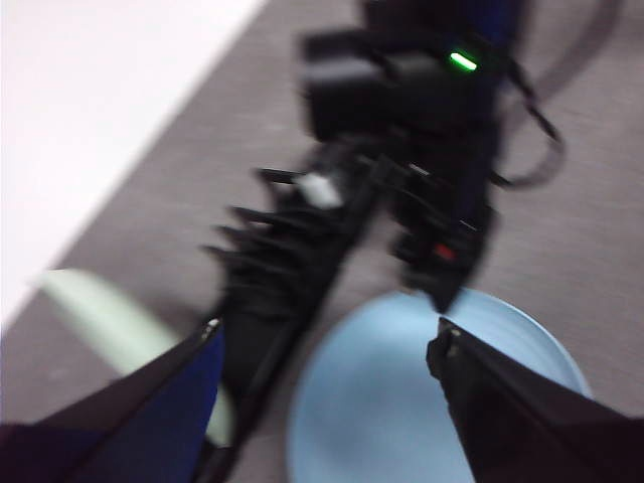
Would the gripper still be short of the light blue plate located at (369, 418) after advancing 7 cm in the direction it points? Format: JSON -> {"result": true}
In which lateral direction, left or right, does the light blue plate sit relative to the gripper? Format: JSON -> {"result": "right"}
